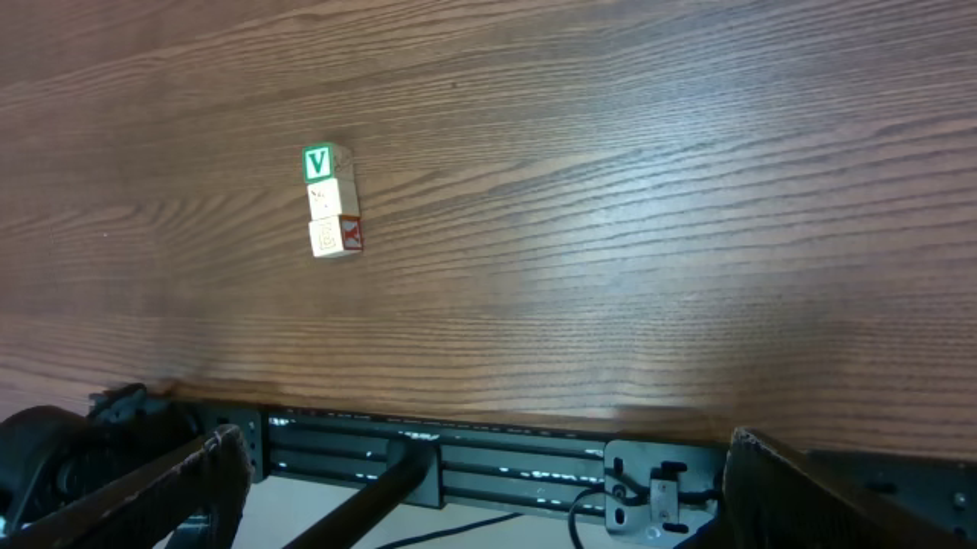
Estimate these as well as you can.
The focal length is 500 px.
Measure the width of the pale block at (333, 231) from the image. (in cm) Roughly is fine.
=> 4
